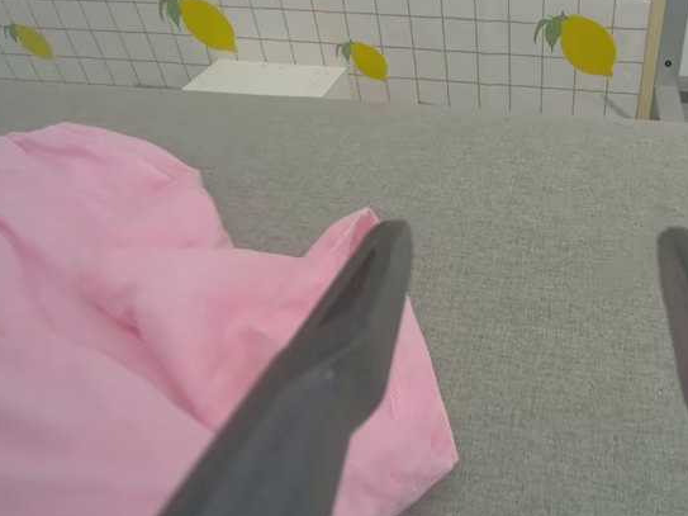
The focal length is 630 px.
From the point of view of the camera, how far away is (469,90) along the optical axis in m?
0.91

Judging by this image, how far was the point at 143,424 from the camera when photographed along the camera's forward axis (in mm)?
226

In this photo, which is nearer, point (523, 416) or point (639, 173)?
point (523, 416)

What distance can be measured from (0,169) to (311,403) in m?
0.30

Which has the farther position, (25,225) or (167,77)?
(167,77)

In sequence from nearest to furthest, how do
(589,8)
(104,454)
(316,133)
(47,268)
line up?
1. (104,454)
2. (47,268)
3. (316,133)
4. (589,8)

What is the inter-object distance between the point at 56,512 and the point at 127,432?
0.03 m

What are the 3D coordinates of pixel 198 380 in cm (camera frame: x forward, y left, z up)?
(24.6, 4.8, -4.2)

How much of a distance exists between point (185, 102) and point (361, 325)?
42.0 cm

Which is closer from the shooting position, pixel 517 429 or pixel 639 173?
pixel 517 429

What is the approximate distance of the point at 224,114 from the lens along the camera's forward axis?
17.60 inches

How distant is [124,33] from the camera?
3.529 feet

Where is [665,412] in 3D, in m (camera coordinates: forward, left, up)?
(0.213, -0.115, -0.058)

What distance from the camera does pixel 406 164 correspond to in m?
0.37

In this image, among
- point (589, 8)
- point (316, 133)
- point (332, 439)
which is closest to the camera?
point (332, 439)

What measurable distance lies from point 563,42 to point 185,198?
669mm

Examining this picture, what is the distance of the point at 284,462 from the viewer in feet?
0.24

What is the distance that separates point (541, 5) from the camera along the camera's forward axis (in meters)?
0.79

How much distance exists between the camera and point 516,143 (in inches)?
14.49

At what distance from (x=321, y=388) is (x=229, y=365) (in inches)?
6.97

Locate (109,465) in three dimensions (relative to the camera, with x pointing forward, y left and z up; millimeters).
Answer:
(219, 67, -62)

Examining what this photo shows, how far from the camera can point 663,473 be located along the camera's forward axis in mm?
198

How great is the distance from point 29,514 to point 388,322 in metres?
0.17
